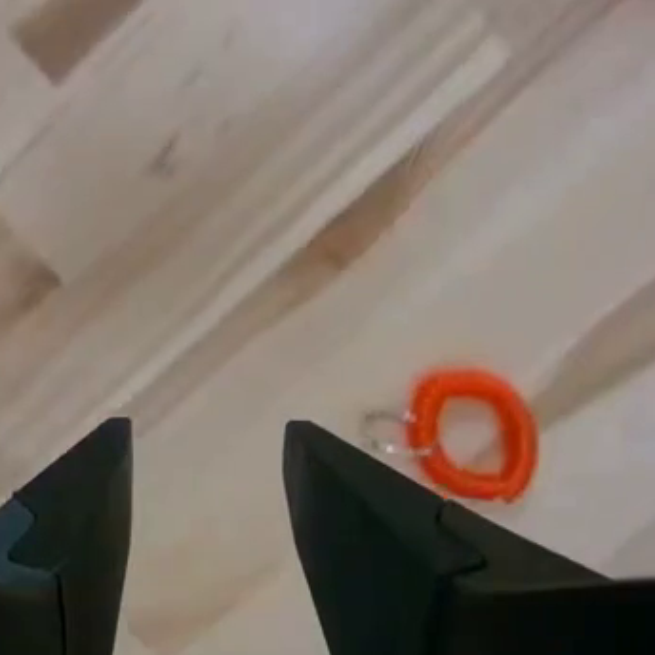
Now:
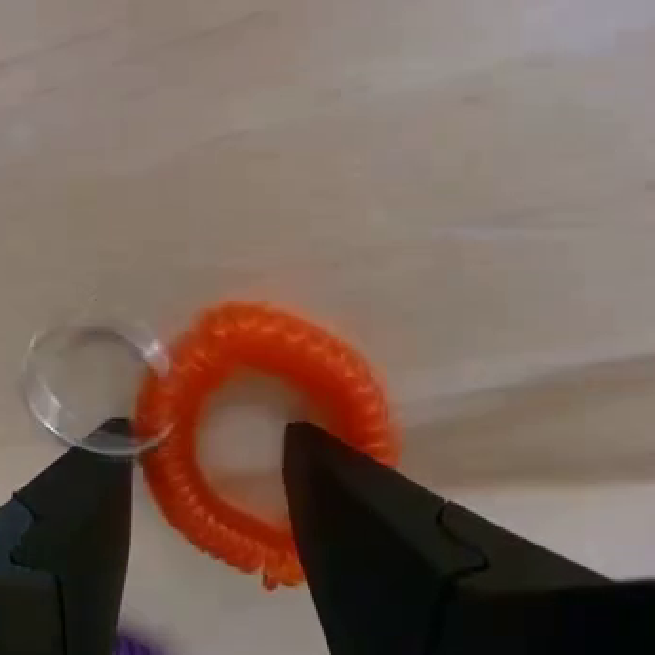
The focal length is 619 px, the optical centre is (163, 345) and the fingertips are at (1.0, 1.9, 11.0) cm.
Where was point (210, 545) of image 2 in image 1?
[463, 490]
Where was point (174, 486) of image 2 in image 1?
[436, 468]
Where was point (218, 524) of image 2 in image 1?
[467, 480]
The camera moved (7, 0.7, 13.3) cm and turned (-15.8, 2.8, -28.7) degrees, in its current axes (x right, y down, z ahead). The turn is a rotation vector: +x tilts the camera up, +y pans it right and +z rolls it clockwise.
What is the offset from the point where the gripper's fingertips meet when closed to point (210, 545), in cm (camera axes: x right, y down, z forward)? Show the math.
Match in image 1: (463, 490)
Lens distortion: small
Corrected for the turn = (463, 490) rotated by (15.8, -2.8, 28.7) degrees = (355, 432)
Shift in x = 355 - 210 = 145 px
Pixels from centre = 355 - 163 = 192 px
Depth = (focal length × move right - pixels from centre × move ahead) / shift = (619 × 7 - 192 × 13.3) / 145 = (4333 - 2553.6) / 145 = 1779.4 / 145 = 12.3 cm
Right of the camera = (x - centre x) × depth / focal length = (210 - 163) × 12.3 / 619 = 0.9 cm
Down from the camera = (y - centre y) × depth / focal length = (545 - 345) × 12.3 / 619 = 4.0 cm
Offset = (right, down, depth) - fingertips = (0.9, 4.0, 12.3) - (1.0, 1.9, 11.0) = (-0.1, 2.1, 1.3) cm
Between the fingers? no
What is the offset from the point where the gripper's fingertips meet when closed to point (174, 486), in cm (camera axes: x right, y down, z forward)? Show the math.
Match in image 1: (436, 468)
Lens distortion: small
Corrected for the turn = (436, 468) rotated by (15.8, -2.8, 28.7) degrees = (345, 404)
Shift in x = 345 - 174 = 171 px
Pixels from centre = 345 - 163 = 182 px
Depth = (focal length × move right - pixels from centre × move ahead) / shift = (619 × 7 - 182 × 13.3) / 171 = (4333 - 2420.6) / 171 = 1912.4 / 171 = 11.2 cm
Right of the camera = (x - centre x) × depth / focal length = (174 - 163) × 11.2 / 619 = 0.2 cm
Down from the camera = (y - centre y) × depth / focal length = (486 - 345) × 11.2 / 619 = 2.6 cm
Offset = (right, down, depth) - fingertips = (0.2, 2.6, 11.2) - (1.0, 1.9, 11.0) = (-0.8, 0.7, 0.2) cm
Between the fingers? yes
